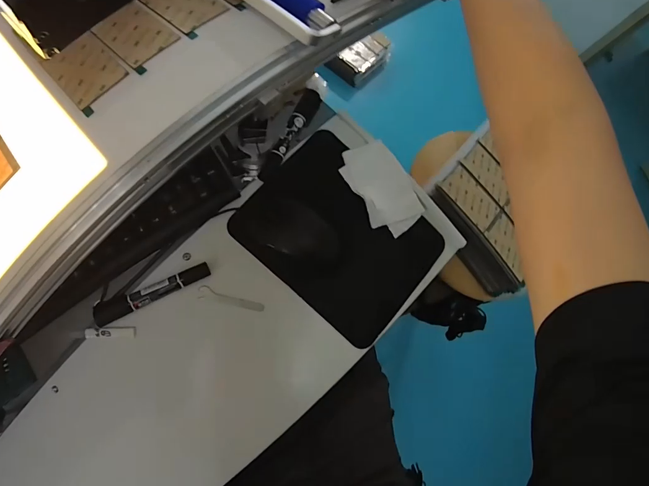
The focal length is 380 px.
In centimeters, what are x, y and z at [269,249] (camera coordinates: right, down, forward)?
(-6.1, 0.8, 42.0)

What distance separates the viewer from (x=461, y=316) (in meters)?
0.823

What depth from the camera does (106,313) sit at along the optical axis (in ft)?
1.180

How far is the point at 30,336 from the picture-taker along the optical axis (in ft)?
1.100

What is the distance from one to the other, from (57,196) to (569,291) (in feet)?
1.118

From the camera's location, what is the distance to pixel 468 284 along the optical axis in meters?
0.547

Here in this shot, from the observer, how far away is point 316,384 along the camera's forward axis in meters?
0.402

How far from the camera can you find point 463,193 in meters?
0.494

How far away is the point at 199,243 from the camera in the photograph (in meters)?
0.408

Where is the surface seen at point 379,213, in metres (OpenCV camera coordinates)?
(0.066, -0.035, 0.456)

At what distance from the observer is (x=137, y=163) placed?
0.264 meters

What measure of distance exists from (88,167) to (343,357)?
0.323 m

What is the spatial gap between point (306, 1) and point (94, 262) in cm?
33.7

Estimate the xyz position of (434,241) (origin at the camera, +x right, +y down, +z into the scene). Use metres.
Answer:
(0.141, -0.004, 0.475)

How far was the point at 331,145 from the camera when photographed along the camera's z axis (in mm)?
471

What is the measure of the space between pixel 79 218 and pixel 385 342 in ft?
2.760
